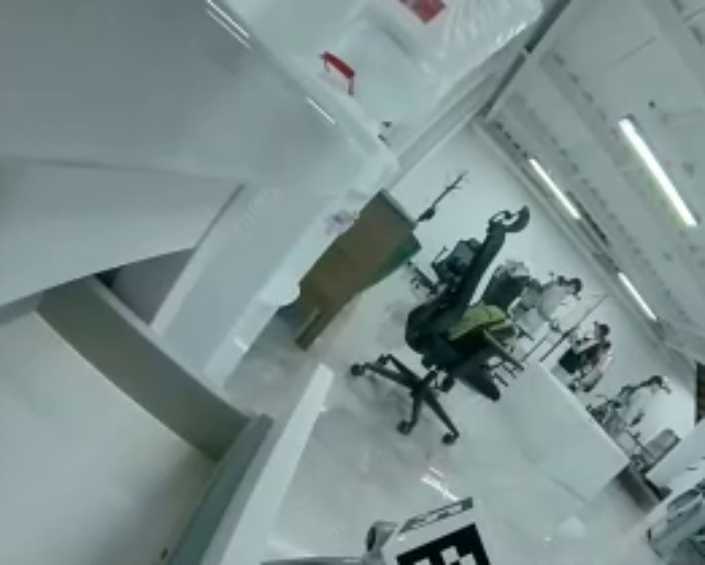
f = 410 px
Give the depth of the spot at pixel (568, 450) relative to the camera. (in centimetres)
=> Roughly 309.0 centimetres.
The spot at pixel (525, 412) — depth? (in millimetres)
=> About 3359 millimetres.
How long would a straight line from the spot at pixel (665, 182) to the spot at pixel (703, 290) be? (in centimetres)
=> Close to 207.7 centimetres.
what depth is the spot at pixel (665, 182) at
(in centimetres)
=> Roughly 294.0 centimetres from the viewpoint.
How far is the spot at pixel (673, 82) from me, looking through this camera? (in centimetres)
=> Around 244.4 centimetres.
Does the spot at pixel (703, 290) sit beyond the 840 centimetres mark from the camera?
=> No
